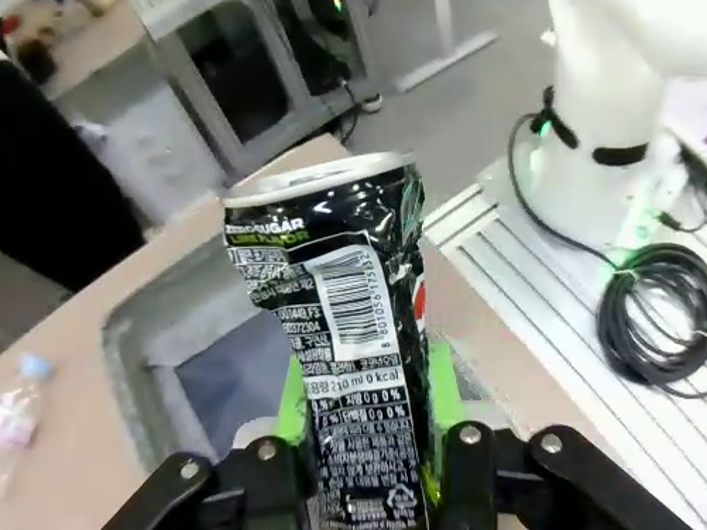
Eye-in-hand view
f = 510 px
Can you measure the spot at [93, 54] to the can at [346, 315] in meters? Don't guess: give "None" if it isn't shown. -> 1.374
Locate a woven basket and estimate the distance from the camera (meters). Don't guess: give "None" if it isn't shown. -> None
For this image, determine the depth of the spot at [669, 491]. In meters, please. -> 0.409
Point to a small plastic bottle. Don't guess: give "None" if it isn't shown. -> [9, 419]
whats closer to the camera the spot at [356, 520] or the spot at [133, 299] -> spot at [356, 520]
